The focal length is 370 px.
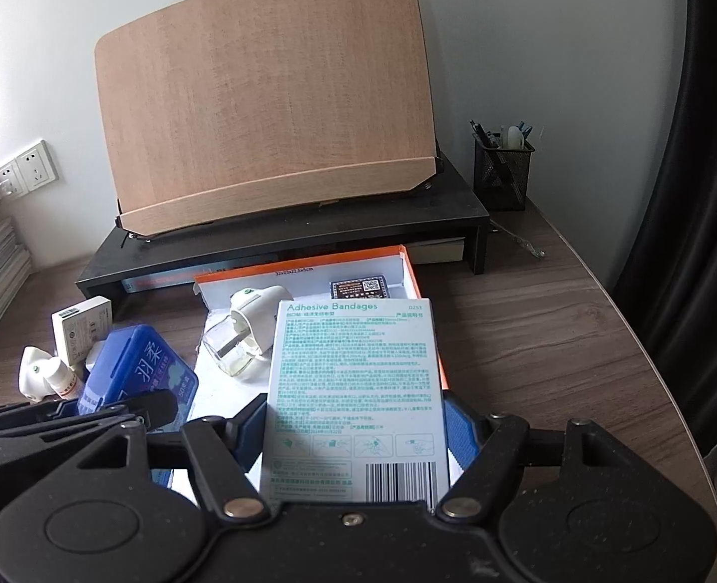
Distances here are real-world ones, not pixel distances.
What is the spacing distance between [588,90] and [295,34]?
1.505 feet

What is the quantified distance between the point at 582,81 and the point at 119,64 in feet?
2.145

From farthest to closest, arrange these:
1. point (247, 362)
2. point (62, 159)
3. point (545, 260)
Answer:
point (62, 159), point (545, 260), point (247, 362)

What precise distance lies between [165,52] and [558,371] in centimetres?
52.6

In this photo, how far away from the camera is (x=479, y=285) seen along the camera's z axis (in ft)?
1.288

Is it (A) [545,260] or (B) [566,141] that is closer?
(A) [545,260]

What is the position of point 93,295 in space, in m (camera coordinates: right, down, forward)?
(-0.332, 0.000, 0.385)

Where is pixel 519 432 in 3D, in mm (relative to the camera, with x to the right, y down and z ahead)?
(40, 34, 81)

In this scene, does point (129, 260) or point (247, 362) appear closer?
point (247, 362)

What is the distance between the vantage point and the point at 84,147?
45.6 cm

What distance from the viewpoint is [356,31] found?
32.6 centimetres

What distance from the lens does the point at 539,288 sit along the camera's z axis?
1.245 ft

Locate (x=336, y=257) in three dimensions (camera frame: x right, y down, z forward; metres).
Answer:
(-0.022, -0.034, 0.379)

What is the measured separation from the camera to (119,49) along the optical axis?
12.06 inches

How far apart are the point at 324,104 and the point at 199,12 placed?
0.623 ft

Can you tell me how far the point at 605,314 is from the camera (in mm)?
339

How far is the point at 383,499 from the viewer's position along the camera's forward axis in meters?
0.103

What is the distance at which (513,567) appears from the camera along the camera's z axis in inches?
1.57

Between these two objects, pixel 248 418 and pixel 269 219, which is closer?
pixel 248 418

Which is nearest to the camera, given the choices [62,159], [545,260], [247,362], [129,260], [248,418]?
[248,418]

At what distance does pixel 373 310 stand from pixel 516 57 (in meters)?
0.504

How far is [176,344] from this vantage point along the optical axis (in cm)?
37.3

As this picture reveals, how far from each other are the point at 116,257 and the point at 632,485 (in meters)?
0.497
